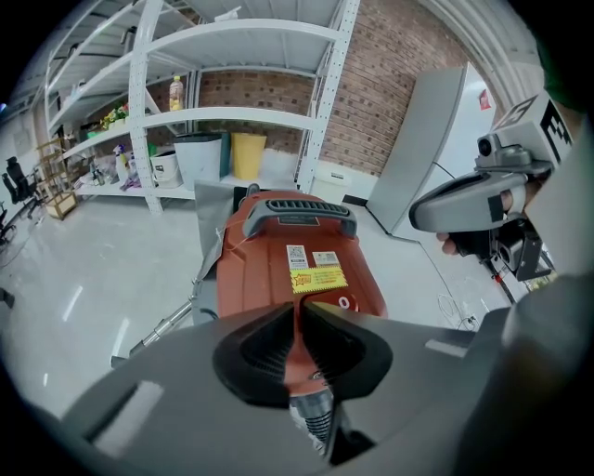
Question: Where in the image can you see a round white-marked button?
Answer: <347, 302>

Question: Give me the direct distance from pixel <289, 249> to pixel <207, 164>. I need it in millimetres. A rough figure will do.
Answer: 723

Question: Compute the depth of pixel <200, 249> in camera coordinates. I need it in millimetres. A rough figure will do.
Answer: 620

